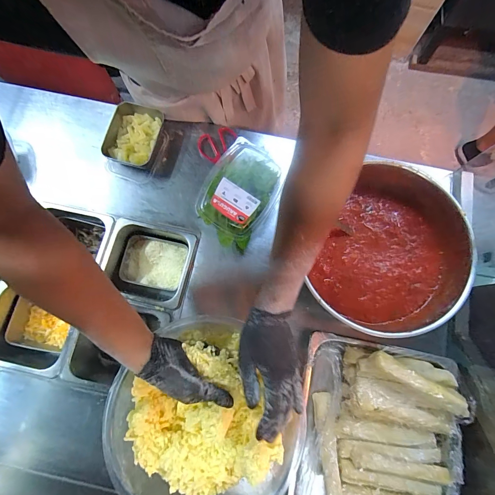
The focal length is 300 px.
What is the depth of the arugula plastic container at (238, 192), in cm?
60.5
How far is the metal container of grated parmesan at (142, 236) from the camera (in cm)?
64.3
